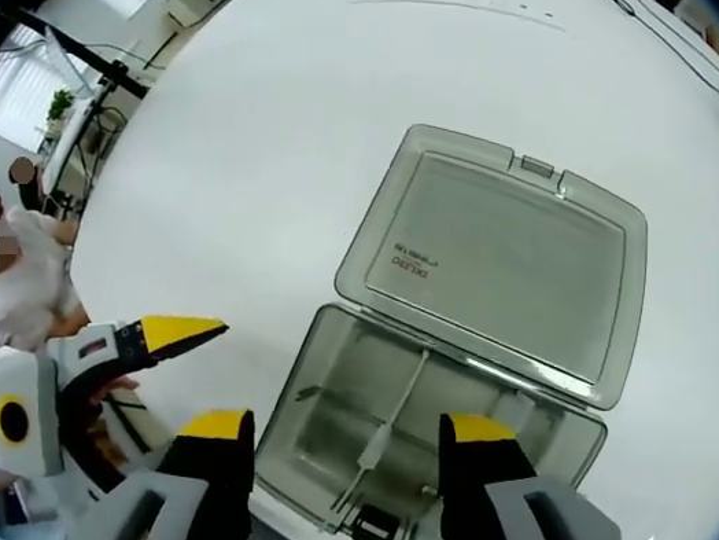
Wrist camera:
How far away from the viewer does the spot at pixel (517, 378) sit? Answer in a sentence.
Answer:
In this image, the depth of the spot at pixel (517, 378) is roughly 0.109 metres.
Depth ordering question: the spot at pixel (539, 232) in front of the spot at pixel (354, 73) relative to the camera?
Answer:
Yes
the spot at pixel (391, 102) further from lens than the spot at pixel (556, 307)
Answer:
Yes
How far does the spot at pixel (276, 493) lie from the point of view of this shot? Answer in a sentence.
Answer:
The camera sees the spot at pixel (276, 493) at a depth of 0.121 metres.
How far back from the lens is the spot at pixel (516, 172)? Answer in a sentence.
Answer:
The camera sees the spot at pixel (516, 172) at a depth of 0.142 metres.
